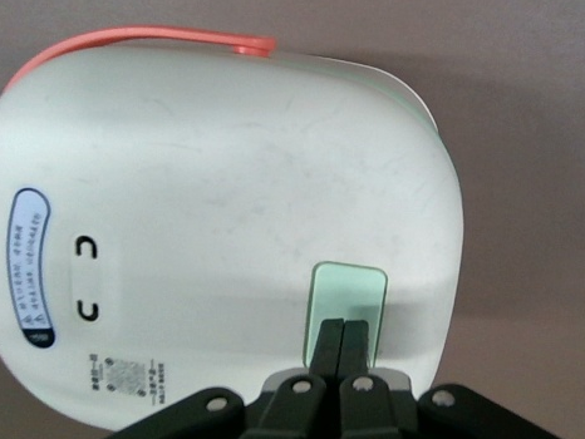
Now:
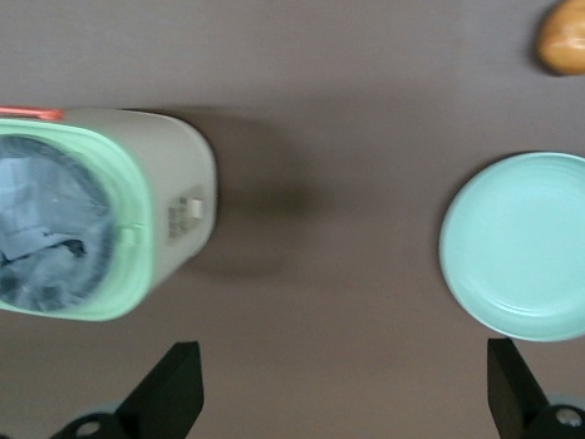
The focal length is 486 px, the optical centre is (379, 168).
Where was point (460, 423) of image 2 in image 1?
out of view
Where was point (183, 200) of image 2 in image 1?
hidden
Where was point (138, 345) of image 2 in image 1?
hidden
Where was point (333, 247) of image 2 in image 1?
out of view
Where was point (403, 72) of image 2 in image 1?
out of view
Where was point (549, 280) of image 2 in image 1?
out of view
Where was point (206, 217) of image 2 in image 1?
hidden
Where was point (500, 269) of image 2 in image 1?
out of view
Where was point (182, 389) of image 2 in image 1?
on the gripper
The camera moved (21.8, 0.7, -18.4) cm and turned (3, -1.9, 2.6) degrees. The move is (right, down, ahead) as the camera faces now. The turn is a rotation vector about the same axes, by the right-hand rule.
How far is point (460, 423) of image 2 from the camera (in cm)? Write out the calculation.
In image 1: out of view, so can't triangulate
Estimated depth ≈ 55.7 cm
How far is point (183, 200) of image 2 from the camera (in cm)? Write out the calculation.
In image 1: hidden, so can't triangulate
Estimated depth ≈ 43.1 cm
